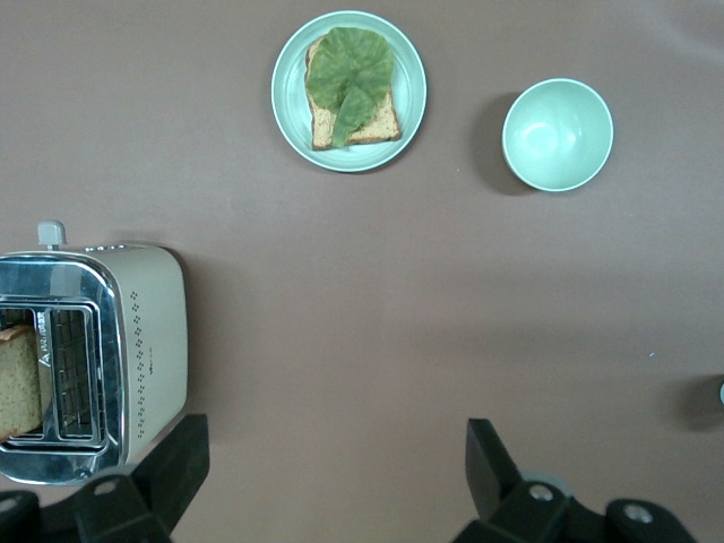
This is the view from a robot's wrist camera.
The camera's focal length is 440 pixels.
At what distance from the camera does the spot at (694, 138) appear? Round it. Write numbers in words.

Fifty-nine centimetres.

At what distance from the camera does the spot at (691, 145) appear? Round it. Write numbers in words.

Fifty-nine centimetres.

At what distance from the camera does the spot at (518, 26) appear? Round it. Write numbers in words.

Fifty-seven centimetres.

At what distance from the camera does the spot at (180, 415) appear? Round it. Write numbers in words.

Sixty-four centimetres.

